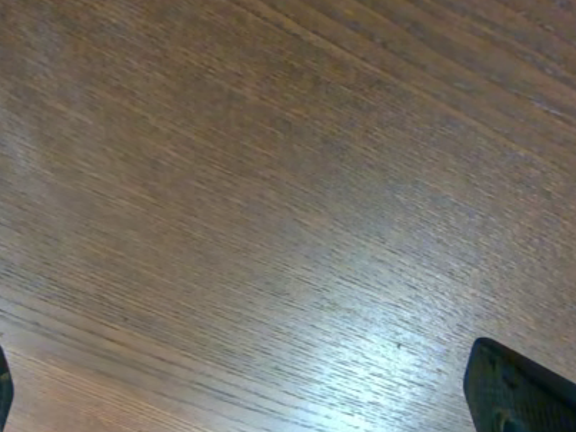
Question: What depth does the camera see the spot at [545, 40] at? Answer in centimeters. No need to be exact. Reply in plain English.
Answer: I'd estimate 15 cm.

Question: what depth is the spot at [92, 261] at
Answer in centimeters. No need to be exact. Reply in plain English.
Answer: 18 cm or so.

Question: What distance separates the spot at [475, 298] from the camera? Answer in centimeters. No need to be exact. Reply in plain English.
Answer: Somewhere near 19 cm.

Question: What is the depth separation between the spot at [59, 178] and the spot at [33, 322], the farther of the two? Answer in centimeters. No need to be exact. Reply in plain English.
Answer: 3 cm more distance.

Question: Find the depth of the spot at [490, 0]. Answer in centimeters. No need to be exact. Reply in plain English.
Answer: Its depth is about 14 cm.

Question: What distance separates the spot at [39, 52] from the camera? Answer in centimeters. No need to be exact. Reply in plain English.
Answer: It's about 15 cm away.

